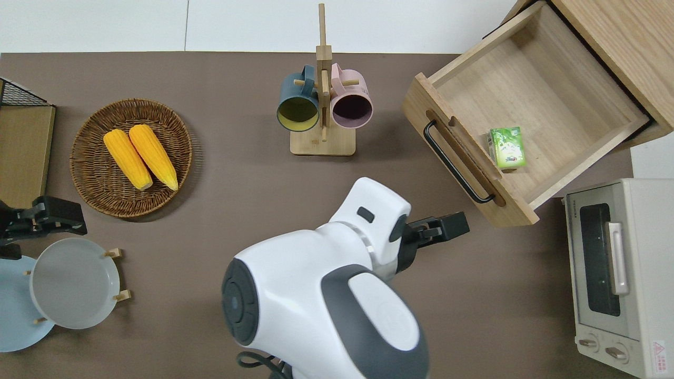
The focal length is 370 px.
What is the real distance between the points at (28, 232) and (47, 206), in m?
0.046
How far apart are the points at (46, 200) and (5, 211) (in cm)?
3.8
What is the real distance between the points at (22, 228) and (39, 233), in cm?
2.0
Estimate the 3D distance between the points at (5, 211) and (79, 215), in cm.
7.9
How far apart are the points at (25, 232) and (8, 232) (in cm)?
1.5
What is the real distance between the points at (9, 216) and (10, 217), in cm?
0.1
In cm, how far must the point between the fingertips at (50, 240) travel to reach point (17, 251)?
4.3
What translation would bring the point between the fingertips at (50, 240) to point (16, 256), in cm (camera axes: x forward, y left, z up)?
-1.5, 3.6, -2.0
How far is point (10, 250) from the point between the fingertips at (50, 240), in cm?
4.5
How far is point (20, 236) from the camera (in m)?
0.434
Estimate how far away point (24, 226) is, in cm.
43.0
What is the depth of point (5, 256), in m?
0.485
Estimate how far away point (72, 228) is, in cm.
48.3
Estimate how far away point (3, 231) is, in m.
0.402
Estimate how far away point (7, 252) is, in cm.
49.0
